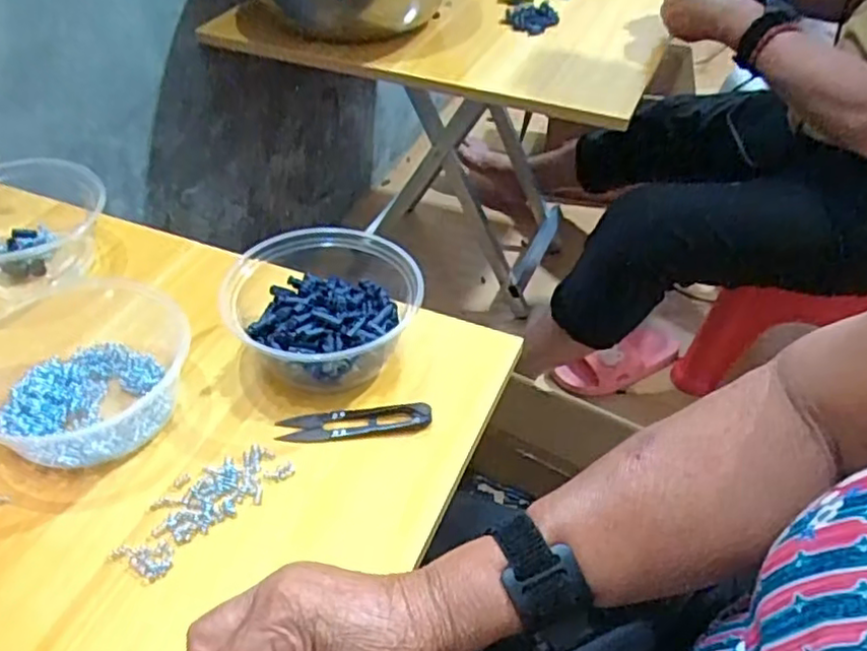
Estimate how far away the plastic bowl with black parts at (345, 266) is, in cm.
47.6
